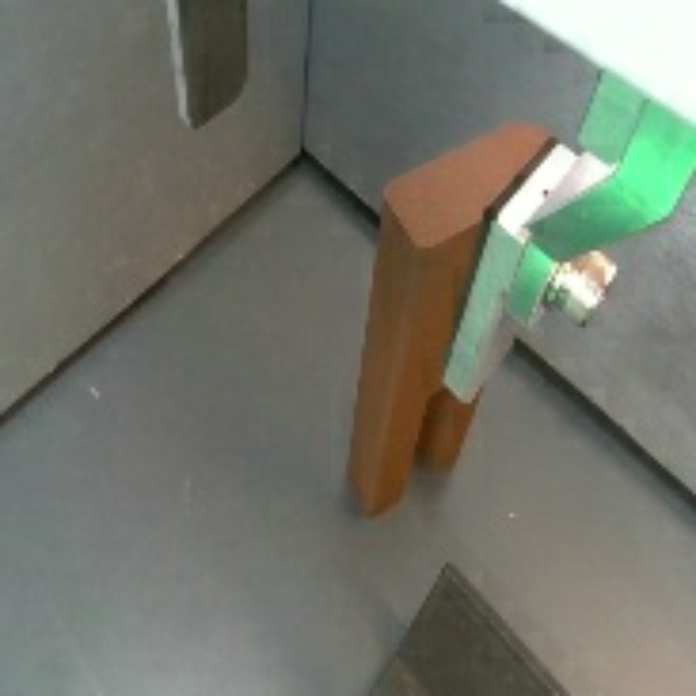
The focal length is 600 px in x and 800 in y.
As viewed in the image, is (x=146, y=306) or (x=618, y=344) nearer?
(x=618, y=344)

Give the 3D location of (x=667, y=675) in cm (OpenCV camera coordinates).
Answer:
(14.2, 11.0, 28.3)

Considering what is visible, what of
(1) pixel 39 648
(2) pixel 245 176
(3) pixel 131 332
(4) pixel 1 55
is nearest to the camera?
(1) pixel 39 648

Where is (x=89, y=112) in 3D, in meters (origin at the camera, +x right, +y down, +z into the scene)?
(-0.145, -0.100, 0.320)

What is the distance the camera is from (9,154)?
0.296 metres

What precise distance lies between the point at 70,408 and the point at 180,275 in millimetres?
90

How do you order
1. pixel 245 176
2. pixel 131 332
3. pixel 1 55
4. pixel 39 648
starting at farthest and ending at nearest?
pixel 245 176
pixel 131 332
pixel 1 55
pixel 39 648

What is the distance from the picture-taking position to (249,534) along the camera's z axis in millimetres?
294

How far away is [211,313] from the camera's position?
35.2 centimetres

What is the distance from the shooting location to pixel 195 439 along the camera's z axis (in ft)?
1.030

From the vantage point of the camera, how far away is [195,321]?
1.143 ft

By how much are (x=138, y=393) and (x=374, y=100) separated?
20.3 cm

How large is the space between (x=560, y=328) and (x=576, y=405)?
0.033m

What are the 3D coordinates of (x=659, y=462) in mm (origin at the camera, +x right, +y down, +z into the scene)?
(157, 43, 317)

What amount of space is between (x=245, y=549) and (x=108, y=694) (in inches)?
3.04

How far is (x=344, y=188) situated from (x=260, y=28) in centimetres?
9.6

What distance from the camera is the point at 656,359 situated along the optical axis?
319 millimetres

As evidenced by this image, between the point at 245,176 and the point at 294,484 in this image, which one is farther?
the point at 245,176

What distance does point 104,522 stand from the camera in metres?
0.289

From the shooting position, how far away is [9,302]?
301mm

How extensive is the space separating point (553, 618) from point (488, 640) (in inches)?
2.18

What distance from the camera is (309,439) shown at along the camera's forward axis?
32.0 cm
